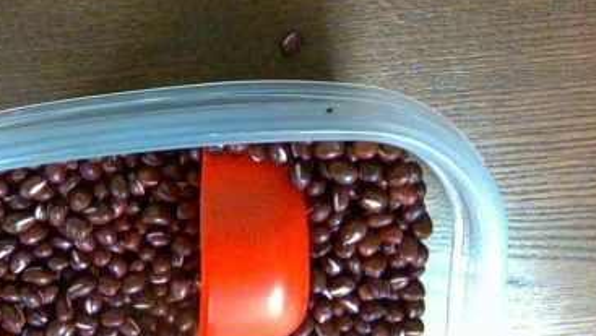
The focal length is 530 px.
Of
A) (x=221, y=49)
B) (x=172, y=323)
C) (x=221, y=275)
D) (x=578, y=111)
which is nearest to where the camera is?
(x=221, y=275)

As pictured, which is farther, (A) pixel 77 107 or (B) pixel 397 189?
(B) pixel 397 189

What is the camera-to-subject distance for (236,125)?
0.364 ft

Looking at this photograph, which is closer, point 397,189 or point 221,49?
point 397,189

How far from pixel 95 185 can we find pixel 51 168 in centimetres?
1.3

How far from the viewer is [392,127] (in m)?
0.11

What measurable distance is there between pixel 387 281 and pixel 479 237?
0.04 metres

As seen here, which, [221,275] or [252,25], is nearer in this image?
[221,275]

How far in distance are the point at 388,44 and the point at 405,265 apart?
0.250ft

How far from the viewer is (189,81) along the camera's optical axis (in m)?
0.18

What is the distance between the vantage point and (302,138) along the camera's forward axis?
11.4 cm

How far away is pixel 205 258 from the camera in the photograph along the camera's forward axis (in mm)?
134

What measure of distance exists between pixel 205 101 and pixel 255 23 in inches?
2.79

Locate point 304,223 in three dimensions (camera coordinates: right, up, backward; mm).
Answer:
(1, -15, -144)

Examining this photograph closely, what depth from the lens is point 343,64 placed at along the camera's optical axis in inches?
7.23

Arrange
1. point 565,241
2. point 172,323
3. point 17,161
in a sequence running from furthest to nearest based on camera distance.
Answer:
point 565,241 > point 172,323 > point 17,161

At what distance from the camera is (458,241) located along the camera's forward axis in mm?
135

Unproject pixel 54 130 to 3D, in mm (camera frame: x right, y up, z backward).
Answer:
(-52, 8, -109)

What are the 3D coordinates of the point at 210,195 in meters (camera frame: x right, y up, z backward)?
(-0.023, -0.007, -0.137)

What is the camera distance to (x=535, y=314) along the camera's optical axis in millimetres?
237

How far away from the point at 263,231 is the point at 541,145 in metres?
0.12

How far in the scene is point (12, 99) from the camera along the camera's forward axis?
0.567ft

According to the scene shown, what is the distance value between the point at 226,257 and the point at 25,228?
0.06 metres
